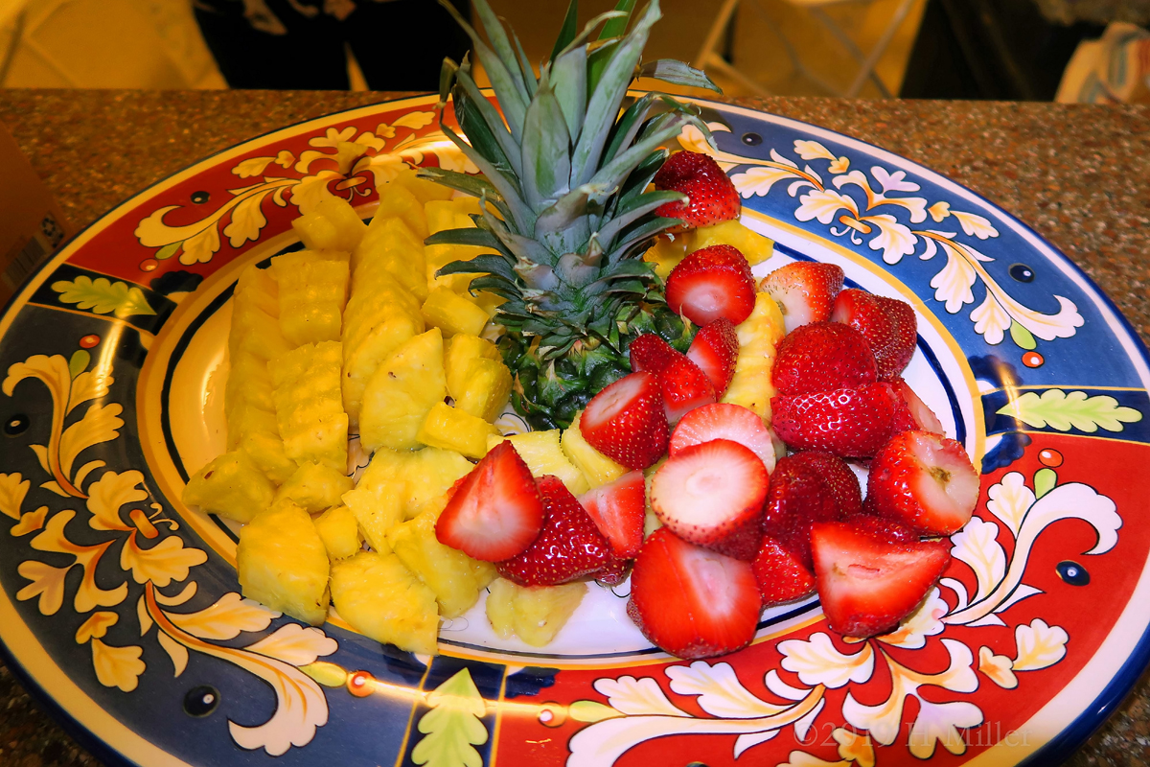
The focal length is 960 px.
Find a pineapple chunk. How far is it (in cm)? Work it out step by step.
Pixel: (310, 404)
Endpoints: (303, 346), (320, 462)
Size in pixels = √((320 − 303)² + (462 − 346)²) = 117 px
Real size ≈ 4.5 cm
Distance = focal length × real size / size in pixels = 960 × 4.5 / 117 = 36.9 cm
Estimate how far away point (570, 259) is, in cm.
34.1
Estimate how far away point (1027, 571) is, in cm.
33.9
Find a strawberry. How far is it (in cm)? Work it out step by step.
Pixel: (872, 575)
Endpoints: (816, 576), (942, 572)
Size in pixels = √((942 − 816)² + (576 − 572)²) = 126 px
Real size ≈ 4.3 cm
Distance = focal length × real size / size in pixels = 960 × 4.3 / 126 = 32.8 cm
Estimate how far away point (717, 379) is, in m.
0.38
